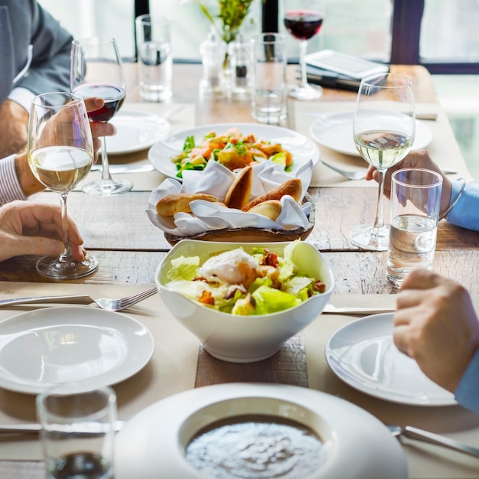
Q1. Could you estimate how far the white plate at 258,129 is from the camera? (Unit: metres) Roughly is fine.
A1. 1.82 metres from the camera.

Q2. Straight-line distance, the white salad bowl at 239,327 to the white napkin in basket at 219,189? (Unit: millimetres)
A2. That's roughly 323 millimetres.

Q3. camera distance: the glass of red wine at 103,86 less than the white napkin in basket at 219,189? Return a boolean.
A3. False

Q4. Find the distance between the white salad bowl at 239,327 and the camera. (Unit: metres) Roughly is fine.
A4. It's 1.15 metres away.

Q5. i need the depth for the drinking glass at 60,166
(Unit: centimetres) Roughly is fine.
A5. About 136 centimetres.

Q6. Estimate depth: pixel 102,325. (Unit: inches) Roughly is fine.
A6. Around 49 inches.

